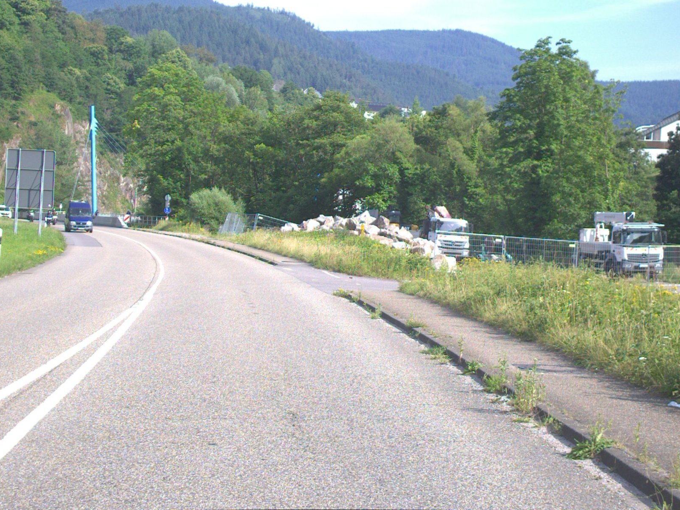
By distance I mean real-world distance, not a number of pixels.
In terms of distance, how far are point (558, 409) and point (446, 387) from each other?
2504mm

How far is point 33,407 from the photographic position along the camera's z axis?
489 inches

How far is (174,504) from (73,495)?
2.14ft

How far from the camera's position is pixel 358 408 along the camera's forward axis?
12.8 metres

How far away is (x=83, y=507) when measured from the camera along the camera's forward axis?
26.6 ft

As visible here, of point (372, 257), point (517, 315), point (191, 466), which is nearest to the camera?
point (191, 466)

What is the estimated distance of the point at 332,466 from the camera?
9606 mm

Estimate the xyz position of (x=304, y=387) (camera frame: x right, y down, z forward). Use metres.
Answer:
(-0.35, 1.29, 14.31)

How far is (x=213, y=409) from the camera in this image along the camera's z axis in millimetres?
12462

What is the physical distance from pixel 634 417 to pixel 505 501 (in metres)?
3.60

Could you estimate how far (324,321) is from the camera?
23895 mm

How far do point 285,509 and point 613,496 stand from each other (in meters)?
2.02

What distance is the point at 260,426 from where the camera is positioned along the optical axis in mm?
11388

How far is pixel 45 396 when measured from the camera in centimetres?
1321

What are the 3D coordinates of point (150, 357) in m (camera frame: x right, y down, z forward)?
(-2.23, 1.20, 17.12)

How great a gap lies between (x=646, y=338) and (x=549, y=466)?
6.70 meters

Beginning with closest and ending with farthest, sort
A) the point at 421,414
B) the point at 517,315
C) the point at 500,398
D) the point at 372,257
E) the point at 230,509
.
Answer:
1. the point at 230,509
2. the point at 421,414
3. the point at 500,398
4. the point at 517,315
5. the point at 372,257

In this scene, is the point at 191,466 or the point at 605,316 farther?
the point at 605,316

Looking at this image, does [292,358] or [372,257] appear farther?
[372,257]

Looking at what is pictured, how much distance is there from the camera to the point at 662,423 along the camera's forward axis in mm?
11368

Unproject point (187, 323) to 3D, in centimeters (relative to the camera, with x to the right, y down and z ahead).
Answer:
(-240, 107, 2296)

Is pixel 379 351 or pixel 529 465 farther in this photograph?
pixel 379 351

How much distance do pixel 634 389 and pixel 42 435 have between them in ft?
19.2
